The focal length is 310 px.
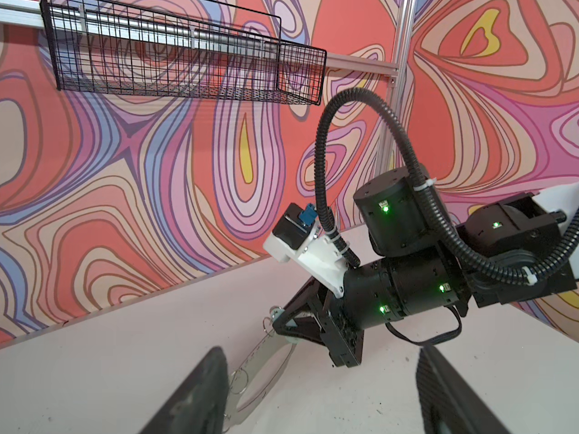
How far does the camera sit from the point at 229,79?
61.4cm

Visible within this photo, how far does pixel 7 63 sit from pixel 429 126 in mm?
854

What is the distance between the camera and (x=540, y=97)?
573 mm

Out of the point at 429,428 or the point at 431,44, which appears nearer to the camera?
the point at 429,428

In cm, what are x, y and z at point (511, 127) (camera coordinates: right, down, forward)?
(50.7, -19.1, 62.8)

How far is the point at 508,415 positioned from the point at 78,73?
0.801 m

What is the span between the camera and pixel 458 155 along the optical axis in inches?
29.38

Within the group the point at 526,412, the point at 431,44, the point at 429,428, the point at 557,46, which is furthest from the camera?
the point at 431,44

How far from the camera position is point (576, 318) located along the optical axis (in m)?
0.608

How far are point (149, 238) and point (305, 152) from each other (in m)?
0.400

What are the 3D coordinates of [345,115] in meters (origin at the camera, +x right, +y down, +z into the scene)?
(0.160, -0.265, 0.822)

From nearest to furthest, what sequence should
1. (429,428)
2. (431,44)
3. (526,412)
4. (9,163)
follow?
(429,428) < (526,412) < (9,163) < (431,44)

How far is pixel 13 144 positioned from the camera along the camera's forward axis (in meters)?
0.493

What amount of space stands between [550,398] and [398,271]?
1.361 ft

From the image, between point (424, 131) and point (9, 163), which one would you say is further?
point (424, 131)

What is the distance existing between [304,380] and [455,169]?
60.9cm

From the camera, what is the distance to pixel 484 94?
0.665 m

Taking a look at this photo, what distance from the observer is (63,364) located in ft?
1.692

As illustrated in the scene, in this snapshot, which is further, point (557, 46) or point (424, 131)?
point (424, 131)

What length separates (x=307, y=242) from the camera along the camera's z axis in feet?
0.976

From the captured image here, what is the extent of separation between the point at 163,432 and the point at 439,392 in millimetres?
65

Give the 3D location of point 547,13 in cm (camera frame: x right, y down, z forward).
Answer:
(52.2, -38.3, 53.2)

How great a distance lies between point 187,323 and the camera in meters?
0.590
